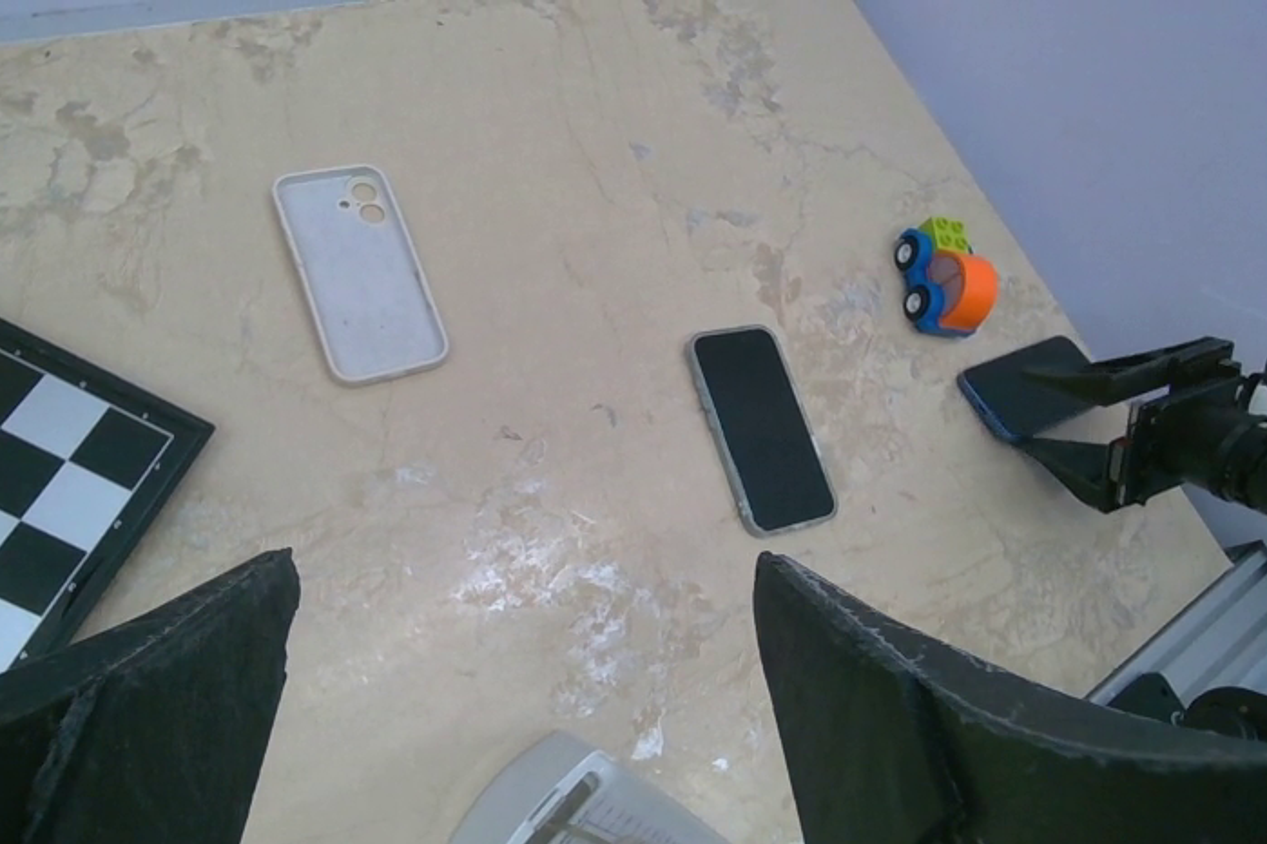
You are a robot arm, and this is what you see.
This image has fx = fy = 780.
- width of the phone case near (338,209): 7.7 centimeters
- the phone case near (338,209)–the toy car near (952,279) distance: 46.9 centimeters
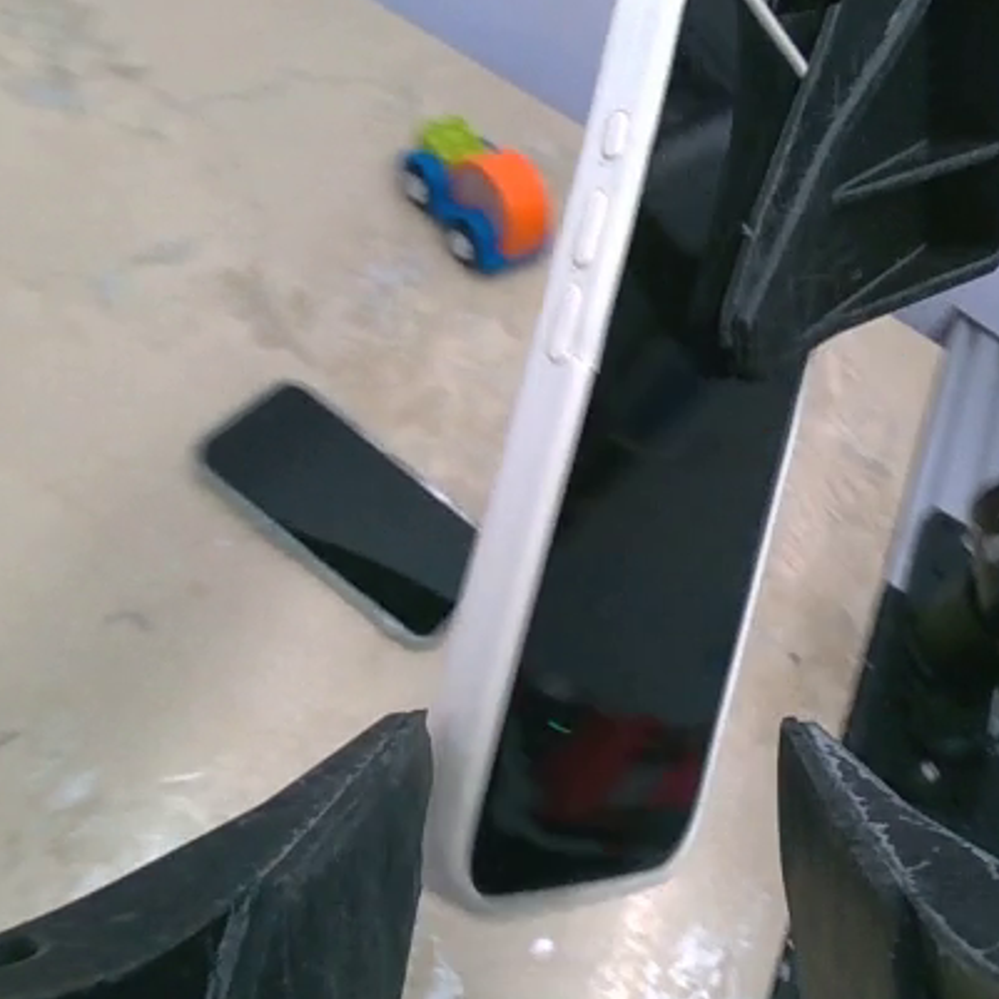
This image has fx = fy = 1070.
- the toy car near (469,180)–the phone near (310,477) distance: 21.5 centimeters
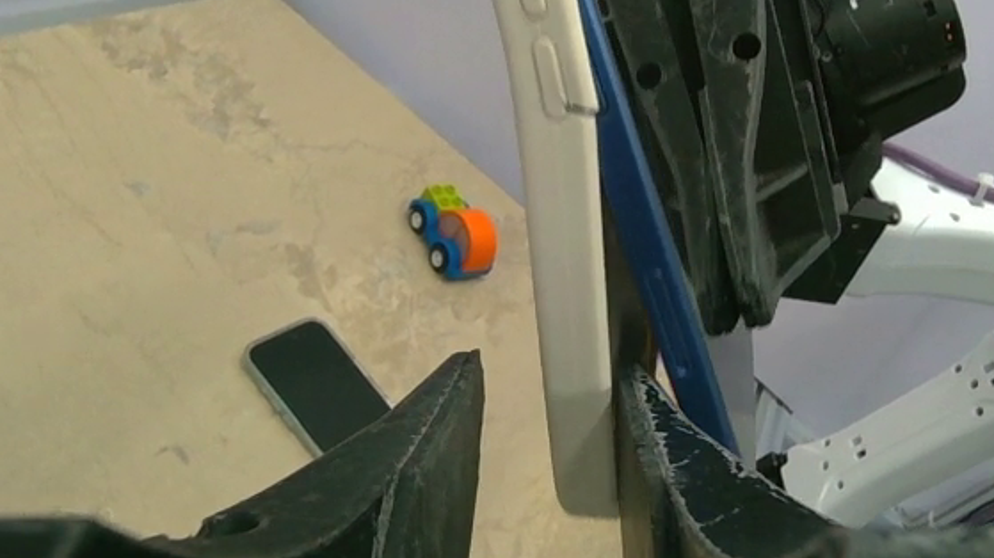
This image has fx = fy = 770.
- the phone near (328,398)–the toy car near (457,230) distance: 21.6 centimeters
